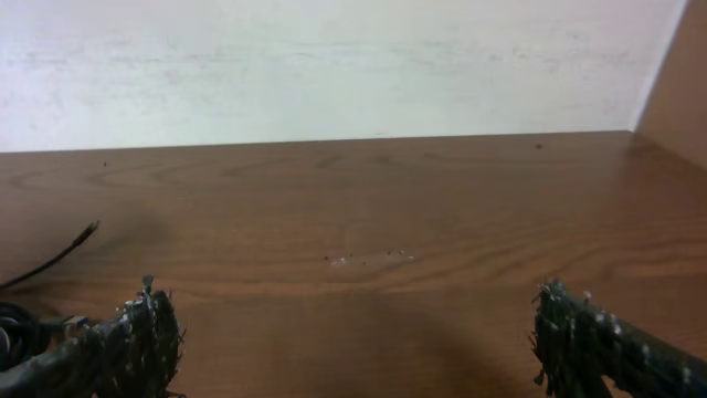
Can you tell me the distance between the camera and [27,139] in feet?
1.87

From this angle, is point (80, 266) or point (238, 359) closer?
point (238, 359)

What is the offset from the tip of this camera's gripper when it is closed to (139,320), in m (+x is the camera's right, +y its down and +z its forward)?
(-0.049, -0.006, -0.011)

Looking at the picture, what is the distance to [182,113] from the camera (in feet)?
1.85

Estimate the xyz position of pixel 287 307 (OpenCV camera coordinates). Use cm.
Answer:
(-5.2, 9.3, 30.1)

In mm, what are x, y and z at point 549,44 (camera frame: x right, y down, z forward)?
(306, -234, 546)

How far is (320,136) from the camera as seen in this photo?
1.963 feet

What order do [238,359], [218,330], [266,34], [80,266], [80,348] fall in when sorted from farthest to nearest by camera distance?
[266,34], [80,266], [218,330], [238,359], [80,348]

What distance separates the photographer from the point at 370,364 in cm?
25.5

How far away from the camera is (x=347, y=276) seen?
33.0cm

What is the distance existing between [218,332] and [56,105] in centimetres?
49.9

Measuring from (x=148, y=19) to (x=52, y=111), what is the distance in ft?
0.73

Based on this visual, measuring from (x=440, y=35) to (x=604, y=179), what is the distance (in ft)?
0.98

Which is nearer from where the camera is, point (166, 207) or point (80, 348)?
point (80, 348)

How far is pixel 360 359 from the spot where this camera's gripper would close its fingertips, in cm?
18.3

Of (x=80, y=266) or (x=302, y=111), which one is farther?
(x=302, y=111)

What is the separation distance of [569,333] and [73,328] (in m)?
0.35

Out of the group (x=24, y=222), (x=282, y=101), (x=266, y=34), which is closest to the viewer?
(x=24, y=222)

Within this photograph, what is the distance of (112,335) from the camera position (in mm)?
75

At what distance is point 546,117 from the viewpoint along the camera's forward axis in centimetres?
60.9

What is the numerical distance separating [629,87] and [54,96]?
2.998 feet

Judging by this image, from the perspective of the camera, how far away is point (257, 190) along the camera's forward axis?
18.35 inches

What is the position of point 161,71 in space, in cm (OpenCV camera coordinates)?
(-28.0, -18.7, 52.9)

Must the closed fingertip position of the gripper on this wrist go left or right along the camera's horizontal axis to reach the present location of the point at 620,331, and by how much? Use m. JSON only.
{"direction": "right", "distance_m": 0.052}

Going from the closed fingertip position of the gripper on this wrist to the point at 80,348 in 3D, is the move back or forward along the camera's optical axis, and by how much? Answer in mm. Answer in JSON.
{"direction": "back", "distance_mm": 26}

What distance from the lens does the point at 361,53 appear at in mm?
534

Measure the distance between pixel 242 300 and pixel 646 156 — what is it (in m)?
0.57
